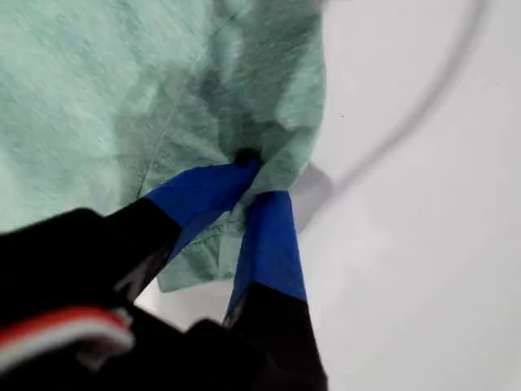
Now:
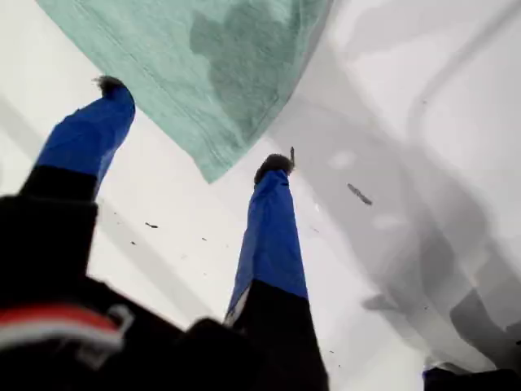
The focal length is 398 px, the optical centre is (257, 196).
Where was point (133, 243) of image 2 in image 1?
out of view
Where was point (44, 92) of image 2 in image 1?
out of view
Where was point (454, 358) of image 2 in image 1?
out of view
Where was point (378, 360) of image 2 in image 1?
out of view
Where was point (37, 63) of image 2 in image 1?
out of view
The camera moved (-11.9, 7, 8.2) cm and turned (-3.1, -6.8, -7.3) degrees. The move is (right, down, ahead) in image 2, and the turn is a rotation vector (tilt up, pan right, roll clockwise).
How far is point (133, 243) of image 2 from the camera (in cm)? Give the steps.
In image 1: out of view, so can't triangulate
Estimated depth ≈ 28.6 cm
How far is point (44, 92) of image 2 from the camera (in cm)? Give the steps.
In image 1: out of view, so can't triangulate
Estimated depth ≈ 24.6 cm
